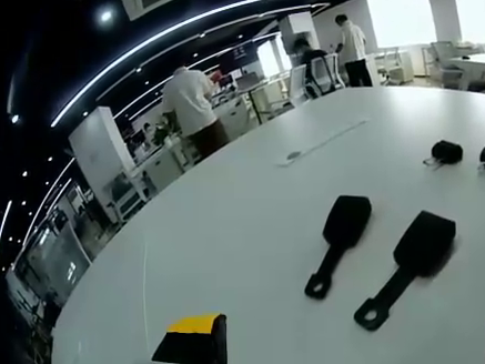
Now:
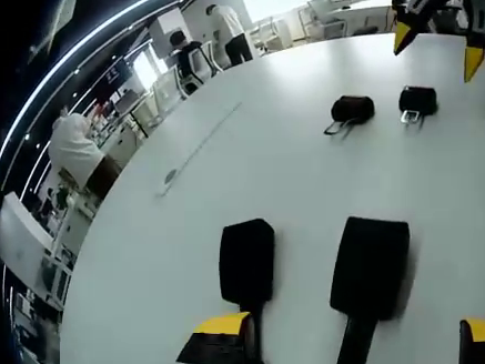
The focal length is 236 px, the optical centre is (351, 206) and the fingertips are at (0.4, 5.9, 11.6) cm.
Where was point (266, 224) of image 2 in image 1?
[369, 202]
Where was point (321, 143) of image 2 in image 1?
[418, 169]
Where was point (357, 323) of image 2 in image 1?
[403, 271]
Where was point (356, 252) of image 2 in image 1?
[420, 228]
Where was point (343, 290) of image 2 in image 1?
[403, 248]
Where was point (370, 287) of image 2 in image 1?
[421, 248]
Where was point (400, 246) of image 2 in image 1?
[447, 232]
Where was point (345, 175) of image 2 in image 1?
[429, 192]
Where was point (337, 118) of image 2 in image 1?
[435, 155]
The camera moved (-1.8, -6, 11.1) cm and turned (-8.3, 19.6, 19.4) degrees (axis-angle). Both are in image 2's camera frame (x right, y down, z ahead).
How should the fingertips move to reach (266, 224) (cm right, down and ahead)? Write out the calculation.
In image 1: (369, 202)
Lens distortion: small
With the camera's turn undone = (369, 202) rotated by (8.3, -19.6, -19.4) degrees = (279, 175)
Disparity in y = 175 − 224 = -49 px
Pixels from centre = 175 − 206 = -31 px
Depth = (focal length × move down − pixels from centre × move ahead) / disparity = (236 × (-6) − (-31) × 11.1) / (-49) = (-1416 − (-344.1)) / (-49) = -1071.9 / (-49) = 21.9 cm
Right of the camera ≈ -8.3 cm
Down from the camera ≈ 1.7 cm
Offset = (right, down, depth) − fingertips = (-8.3, 1.7, 21.9) − (0.4, 5.9, 11.6) = (-8.7, -4.2, 10.3) cm
Between the fingers? no
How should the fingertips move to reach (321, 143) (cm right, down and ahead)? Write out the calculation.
In image 1: (418, 169)
Lens distortion: too large to triangulate
Depth ≈ 30.0 cm
Right of the camera ≈ -3.9 cm
Down from the camera ≈ -8.3 cm
Offset = (right, down, depth) − fingertips = (-3.9, -8.3, 30.0) − (0.4, 5.9, 11.6) = (-4.3, -14.2, 18.4) cm
Between the fingers? no
